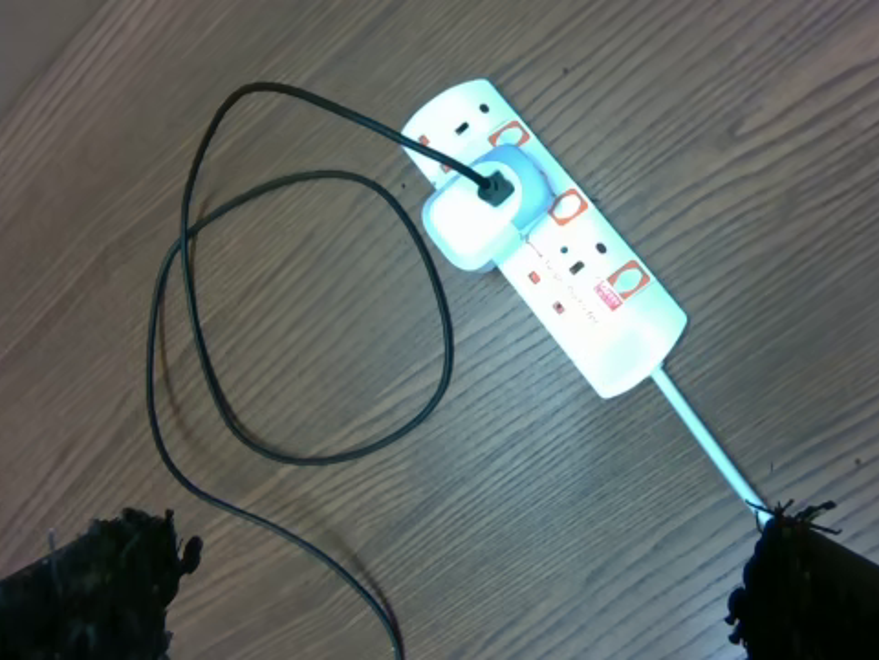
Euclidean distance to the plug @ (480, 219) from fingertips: 24.0 centimeters
